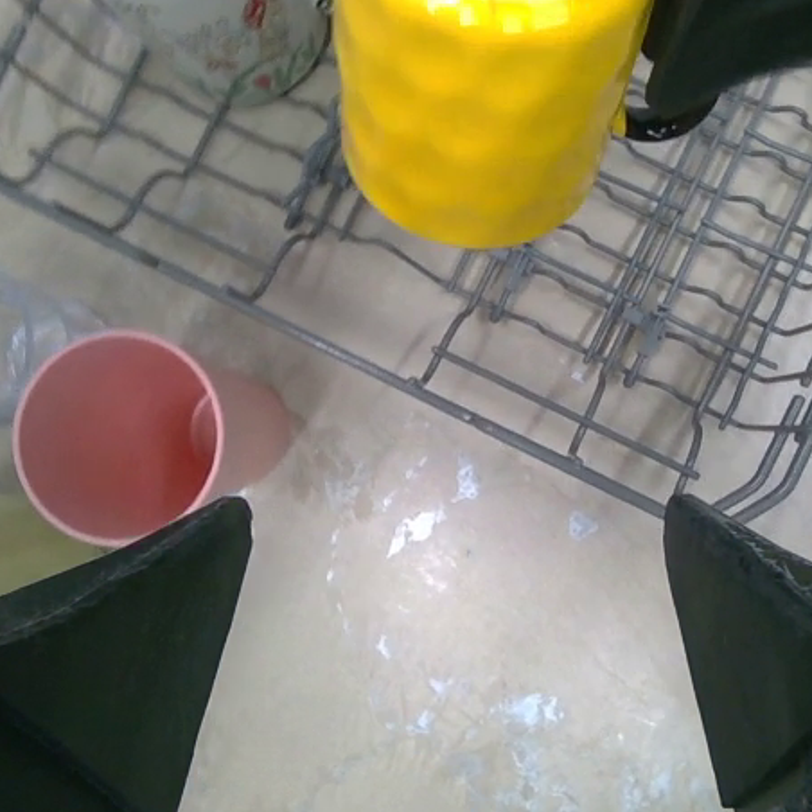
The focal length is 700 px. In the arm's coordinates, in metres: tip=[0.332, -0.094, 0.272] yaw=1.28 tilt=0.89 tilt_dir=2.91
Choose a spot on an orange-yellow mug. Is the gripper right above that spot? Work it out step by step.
Orange-yellow mug: at (487, 69)
Where the gripper would land: (504, 467)
Gap right in the picture ≈ 0.006 m (as if seen from straight overhead; perspective puts the point's pixel left of the landing spot)
Gap up in the picture ≈ 0.102 m
Picture right, in the arm's axes = (cos(yaw), sin(yaw)) = (cos(1.28), sin(1.28)) = (0.287, 0.958)
Picture up, in the arm's axes = (-sin(yaw), cos(yaw)) = (-0.958, 0.287)
Move = gap right · picture right + gap up · picture up = 0.006 · (0.287, 0.958) + 0.102 · (-0.958, 0.287) = (-0.096, 0.035) m
Target = tip + move = (0.332, -0.094) + (-0.096, 0.035) = (0.236, -0.059) m
Length of the move = √((-0.096)² + 0.035²) = 0.102 m
Lined up (within 0.02 m)? 0.102 ≥ 0.02, so no
